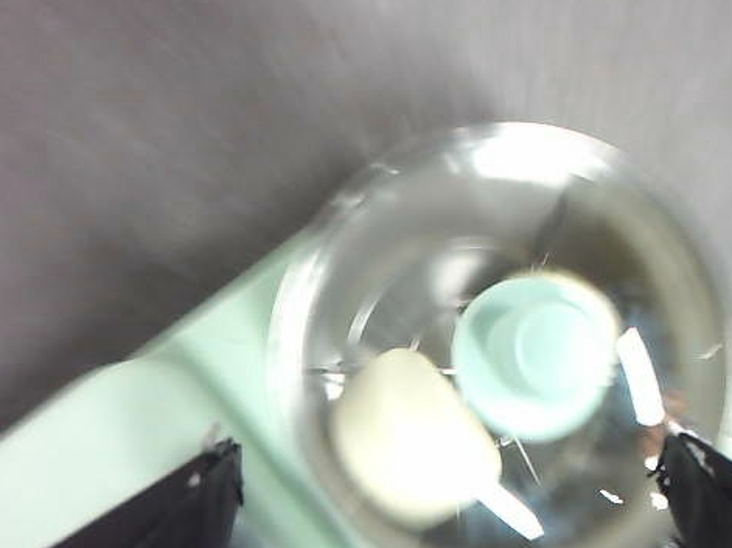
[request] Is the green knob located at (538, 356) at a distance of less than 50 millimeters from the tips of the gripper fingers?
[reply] No
